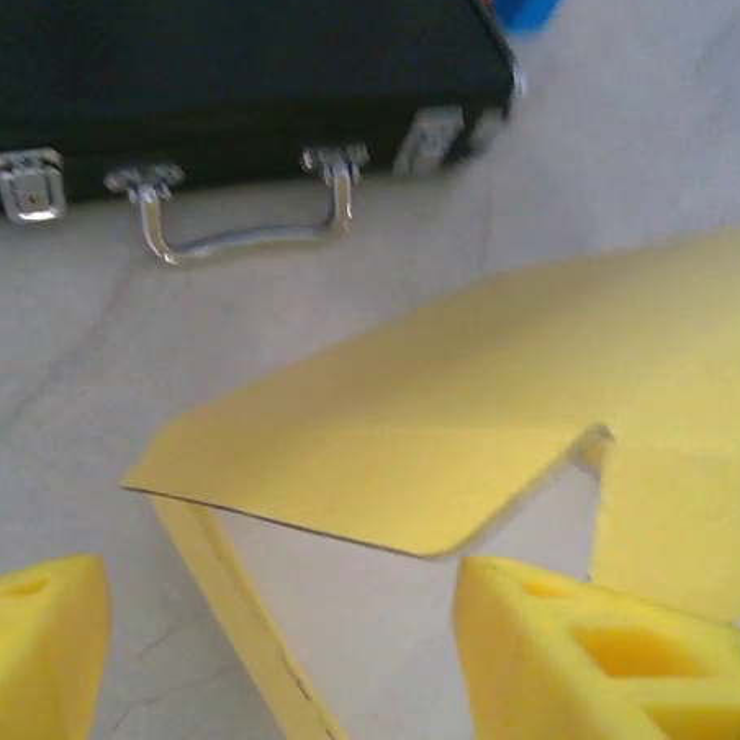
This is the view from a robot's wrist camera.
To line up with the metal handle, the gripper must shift left.
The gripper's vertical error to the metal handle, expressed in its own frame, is 0.4 in up.
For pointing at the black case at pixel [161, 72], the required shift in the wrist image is up.
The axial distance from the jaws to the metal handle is 8.8 in.
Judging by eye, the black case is 10.7 in from the camera.
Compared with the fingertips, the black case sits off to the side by 2.0 in to the left.
